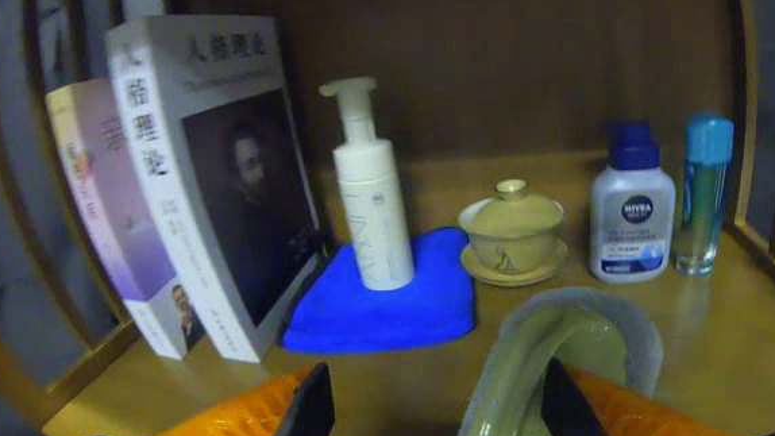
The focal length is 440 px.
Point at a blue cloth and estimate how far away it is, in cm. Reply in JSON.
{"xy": [346, 320], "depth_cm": 28.8}
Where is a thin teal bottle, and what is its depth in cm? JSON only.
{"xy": [706, 128], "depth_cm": 25.9}
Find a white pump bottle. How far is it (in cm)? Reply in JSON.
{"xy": [370, 192], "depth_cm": 30.6}
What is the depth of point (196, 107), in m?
0.237
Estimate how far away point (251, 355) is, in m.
0.272
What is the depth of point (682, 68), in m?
0.326
